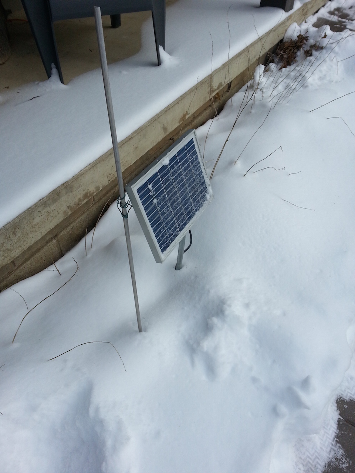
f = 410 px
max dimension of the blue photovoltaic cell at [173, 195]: 0.37 meters.
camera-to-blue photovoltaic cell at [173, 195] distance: 1.27 meters.
